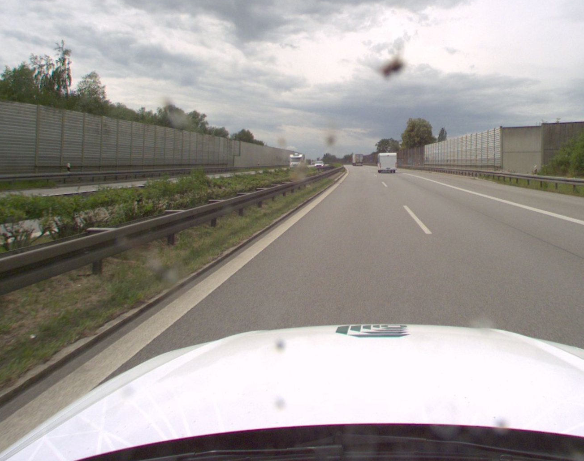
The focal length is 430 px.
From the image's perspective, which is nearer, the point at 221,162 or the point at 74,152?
the point at 74,152

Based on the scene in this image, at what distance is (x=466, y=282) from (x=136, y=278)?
403 centimetres

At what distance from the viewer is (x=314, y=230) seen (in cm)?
1004

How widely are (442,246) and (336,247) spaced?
190 cm

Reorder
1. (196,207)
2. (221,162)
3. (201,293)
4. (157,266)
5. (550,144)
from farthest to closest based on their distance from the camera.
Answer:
1. (221,162)
2. (550,144)
3. (196,207)
4. (157,266)
5. (201,293)

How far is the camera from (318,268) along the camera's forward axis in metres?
6.58

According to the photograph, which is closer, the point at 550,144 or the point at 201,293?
the point at 201,293

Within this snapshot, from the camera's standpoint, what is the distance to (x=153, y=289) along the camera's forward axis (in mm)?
5463

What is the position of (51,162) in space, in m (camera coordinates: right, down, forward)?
(-13.88, -4.22, 28.35)

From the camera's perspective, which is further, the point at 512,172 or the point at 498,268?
the point at 512,172

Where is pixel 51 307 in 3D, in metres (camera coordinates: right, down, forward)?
(-2.21, 0.67, 4.75)

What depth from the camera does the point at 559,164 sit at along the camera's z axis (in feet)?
90.1

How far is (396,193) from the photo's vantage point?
21.0 m

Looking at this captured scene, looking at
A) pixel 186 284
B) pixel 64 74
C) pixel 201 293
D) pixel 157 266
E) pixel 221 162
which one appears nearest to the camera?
pixel 201 293

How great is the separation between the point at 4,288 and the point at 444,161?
5720 cm

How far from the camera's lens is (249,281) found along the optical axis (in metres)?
6.01

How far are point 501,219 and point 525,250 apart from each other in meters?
4.09

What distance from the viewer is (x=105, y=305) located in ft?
16.1

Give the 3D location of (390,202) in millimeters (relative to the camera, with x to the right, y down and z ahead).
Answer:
(3818, -1031, 16255)

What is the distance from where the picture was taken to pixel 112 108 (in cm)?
6263

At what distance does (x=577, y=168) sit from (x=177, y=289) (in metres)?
28.0

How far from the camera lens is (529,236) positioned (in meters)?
8.27

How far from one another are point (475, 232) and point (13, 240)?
7.73 meters
